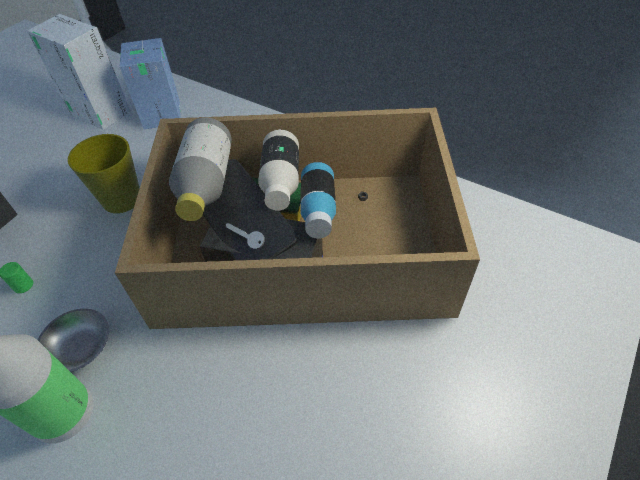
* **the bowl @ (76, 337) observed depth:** 58.8 centimeters.
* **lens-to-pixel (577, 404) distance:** 52.3 centimeters.
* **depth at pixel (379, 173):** 74.3 centimeters.
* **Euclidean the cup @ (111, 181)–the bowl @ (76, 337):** 21.3 centimeters.
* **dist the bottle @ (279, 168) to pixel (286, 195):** 3.8 centimeters.
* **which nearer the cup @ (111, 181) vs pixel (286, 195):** Pixel (286, 195).
